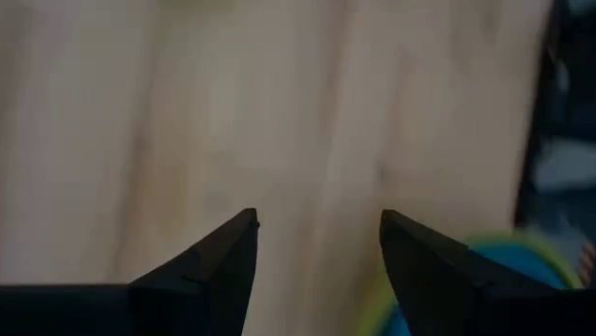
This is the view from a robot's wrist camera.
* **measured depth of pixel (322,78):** 24.4 cm
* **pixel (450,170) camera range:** 27.8 cm
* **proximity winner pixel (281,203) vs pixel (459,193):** pixel (281,203)
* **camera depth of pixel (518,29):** 29.5 cm
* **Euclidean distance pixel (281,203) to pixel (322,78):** 10.3 cm
